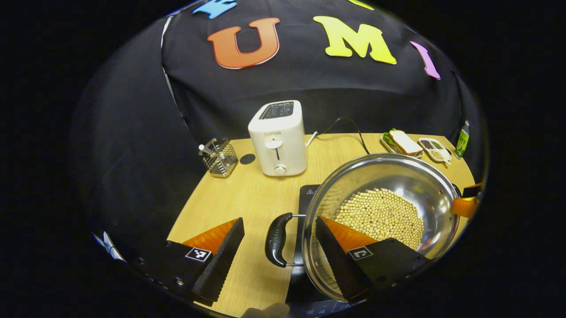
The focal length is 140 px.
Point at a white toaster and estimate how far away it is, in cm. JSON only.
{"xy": [278, 137], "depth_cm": 27.1}
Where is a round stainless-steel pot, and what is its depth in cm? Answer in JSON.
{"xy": [398, 185], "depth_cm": 18.9}
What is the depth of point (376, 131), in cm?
52.3
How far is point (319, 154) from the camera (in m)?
0.41
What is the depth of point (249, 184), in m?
0.34
